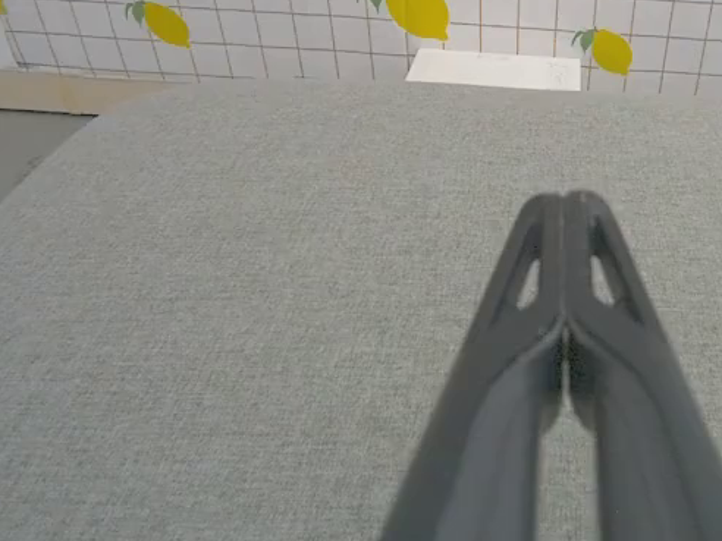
Q: Tell me the distance between the spot at pixel column 391, row 258 and the spot at pixel column 43, row 106.
A. 193.9 centimetres
B. 102.8 centimetres
A: B
Q: Find the depth of the spot at pixel column 391, row 258.
A. 3.5 centimetres
B. 15.4 centimetres
C. 32.5 centimetres
D. 7.3 centimetres
A: C
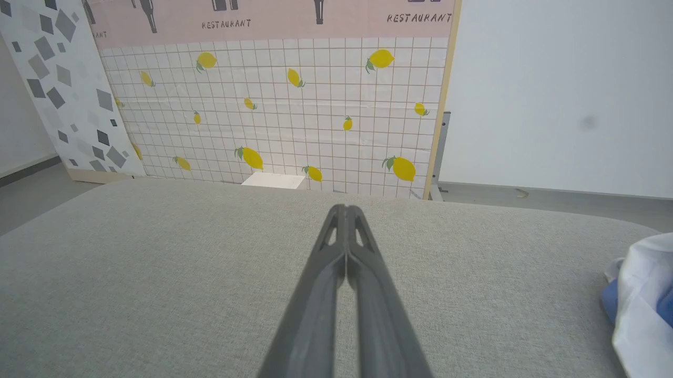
Q: Tell me the distance between the spot at pixel column 216, row 362 and the spot at pixel column 573, row 338.
A. 6.5 centimetres
B. 30.1 centimetres
C. 14.0 centimetres
A: B
Q: Find the depth of the spot at pixel column 176, row 88.
A. 185.5 centimetres
B. 50.0 centimetres
C. 26.0 centimetres
D. 96.3 centimetres
A: D
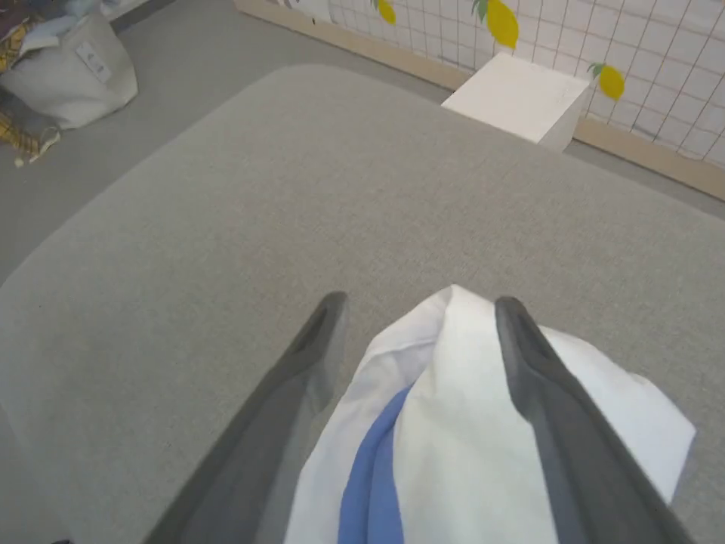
Q: Tell me the distance between the spot at pixel column 148, row 520 and the spot at pixel column 270, row 20.
A. 94.7 centimetres
B. 159.5 centimetres
A: B
Q: Find the depth of the spot at pixel column 78, row 326.
A. 53.9 centimetres
B. 82.0 centimetres
C. 35.4 centimetres
A: C
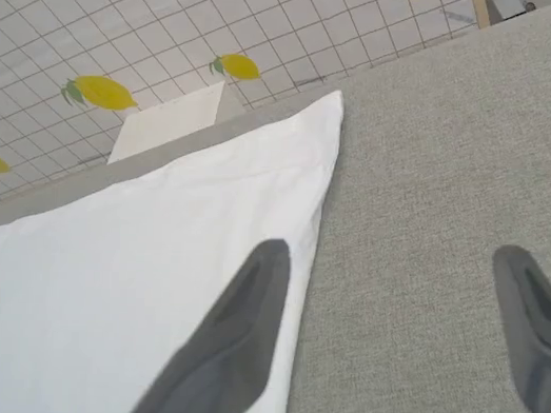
Q: Tell me the distance between the spot at pixel column 543, row 300 and the spot at pixel column 136, row 216.
A. 33.5 centimetres
B. 54.0 centimetres
A: A
Q: Find the depth of the spot at pixel column 194, row 128.
A. 380.7 centimetres
B. 187.3 centimetres
C. 92.2 centimetres
A: C
